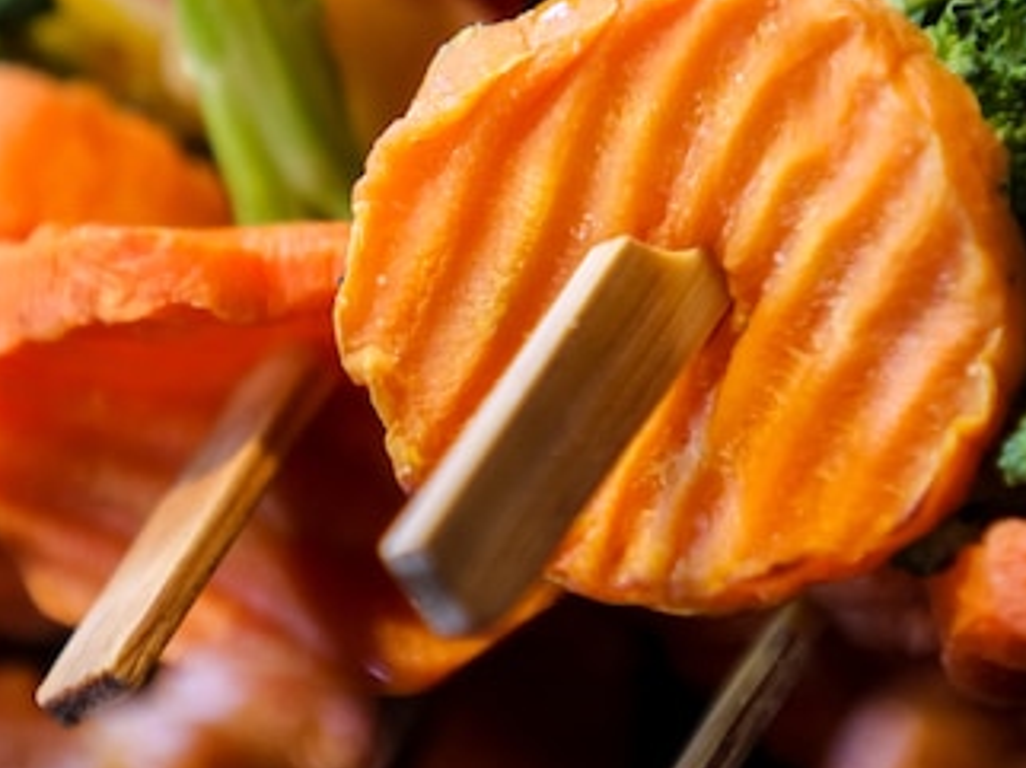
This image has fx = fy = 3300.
Ranking the broccoli stem near (256, 58) and pixel (693, 71) by depth, the farther comes out as the broccoli stem near (256, 58).
The vector from the wooden skewer near (552, 431) to the broccoli stem near (256, 58) has a length of 5.1 cm.
Looking through the camera, pixel (680, 278) is about 17.1 cm away.
Going straight from the crinkle-cut carrot slice near (785, 218) to pixel (995, 616) covers 2.3 cm.
From where the picture was taken, the crinkle-cut carrot slice near (785, 218) is about 17.3 cm away.
The distance between the camera and the wooden skewer near (552, 431) comes out to 16.2 cm.
